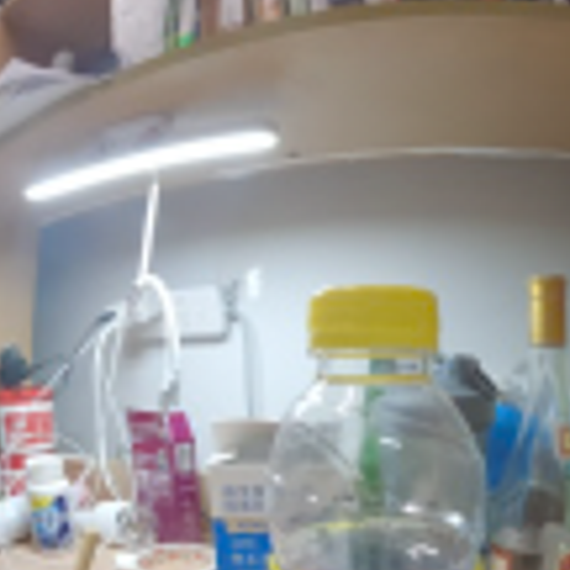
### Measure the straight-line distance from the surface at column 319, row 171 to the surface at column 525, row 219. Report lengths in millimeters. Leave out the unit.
310

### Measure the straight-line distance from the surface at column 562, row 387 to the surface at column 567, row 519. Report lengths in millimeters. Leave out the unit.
101

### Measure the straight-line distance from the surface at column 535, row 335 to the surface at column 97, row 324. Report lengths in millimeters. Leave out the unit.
610

